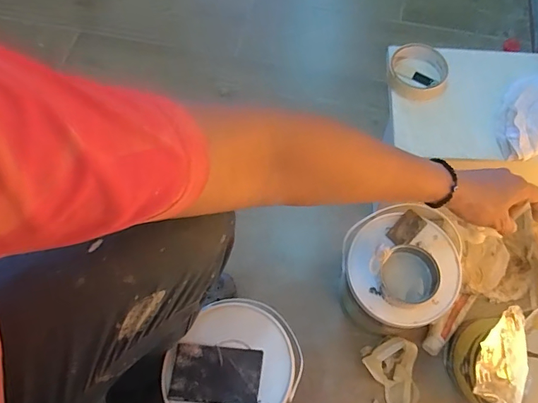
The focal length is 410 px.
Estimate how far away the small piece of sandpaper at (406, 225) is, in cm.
65.4
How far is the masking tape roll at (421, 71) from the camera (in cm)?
60.3
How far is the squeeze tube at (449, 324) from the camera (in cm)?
78.5
